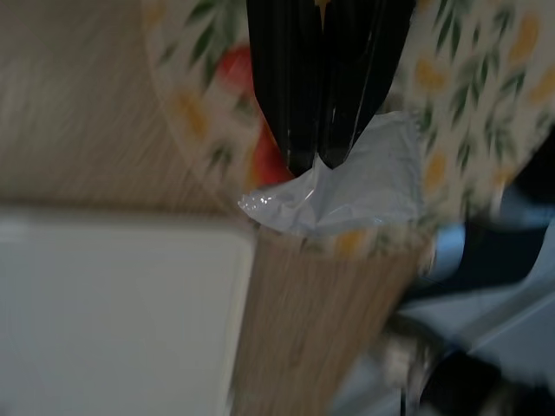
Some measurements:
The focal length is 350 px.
point <476, 251> z-depth: 0.160 m
